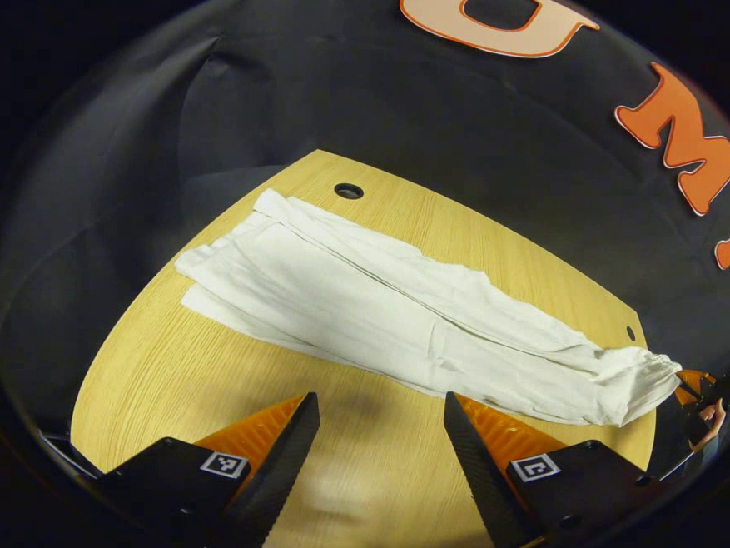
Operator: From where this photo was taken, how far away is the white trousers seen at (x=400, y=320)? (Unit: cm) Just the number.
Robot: 22.6
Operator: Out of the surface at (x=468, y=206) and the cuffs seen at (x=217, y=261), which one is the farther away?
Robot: surface at (x=468, y=206)
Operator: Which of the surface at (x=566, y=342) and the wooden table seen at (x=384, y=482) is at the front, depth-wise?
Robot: wooden table seen at (x=384, y=482)
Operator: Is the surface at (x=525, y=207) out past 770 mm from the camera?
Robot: no
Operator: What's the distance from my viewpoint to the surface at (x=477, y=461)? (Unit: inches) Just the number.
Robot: 2.8
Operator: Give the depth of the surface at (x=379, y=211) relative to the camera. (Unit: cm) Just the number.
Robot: 35.1
